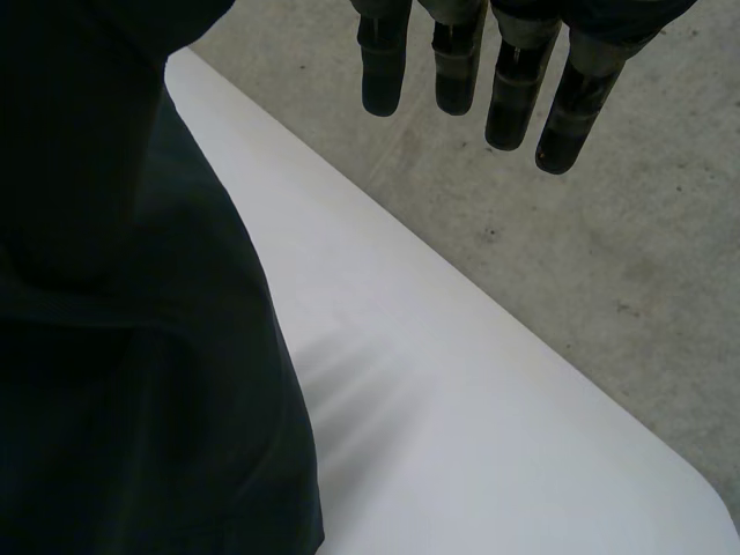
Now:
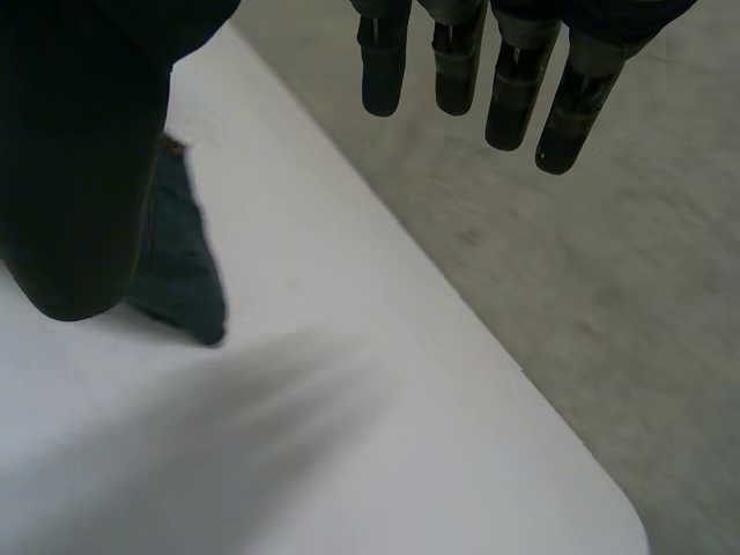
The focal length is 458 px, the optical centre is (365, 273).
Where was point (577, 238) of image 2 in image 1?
[598, 220]
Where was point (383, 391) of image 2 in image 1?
[451, 411]
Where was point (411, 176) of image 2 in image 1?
[418, 185]
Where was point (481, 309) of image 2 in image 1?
[512, 306]
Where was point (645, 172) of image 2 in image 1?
[656, 143]
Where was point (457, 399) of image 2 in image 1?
[518, 404]
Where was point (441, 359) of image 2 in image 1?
[491, 365]
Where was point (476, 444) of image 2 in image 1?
[549, 447]
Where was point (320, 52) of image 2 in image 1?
[305, 78]
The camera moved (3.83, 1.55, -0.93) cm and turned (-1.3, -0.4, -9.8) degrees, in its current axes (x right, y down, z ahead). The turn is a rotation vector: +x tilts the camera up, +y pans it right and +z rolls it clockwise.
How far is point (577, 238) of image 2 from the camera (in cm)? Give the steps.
Match in image 1: (598, 220)
Lens distortion: small
With the camera's turn undone = (598, 220) rotated by (1.3, 0.4, 9.8) degrees = (609, 250)
Parallax in x = 609 - 577 = 32 px
Pixels from centre = 609 - 365 = 244 px
Depth = (focal length * move right - pixels from centre * move ahead) / parallax = (458 * 3.83 - 244 * (-0.93)) / 32 = (1754.14 - (-226.92)) / 32 = 1981.06 / 32 = 61.9 cm
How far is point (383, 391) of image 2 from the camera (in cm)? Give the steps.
Match in image 1: (451, 411)
Lens distortion: small
With the camera's turn undone = (451, 411) rotated by (1.3, 0.4, 9.8) degrees = (430, 413)
Parallax in x = 430 - 383 = 47 px
Pixels from centre = 430 - 365 = 65 px
Depth = (focal length * move right - pixels from centre * move ahead) / parallax = (458 * 3.83 - 65 * (-0.93)) / 47 = (1754.14 - (-60.45)) / 47 = 1814.59 / 47 = 38.6 cm
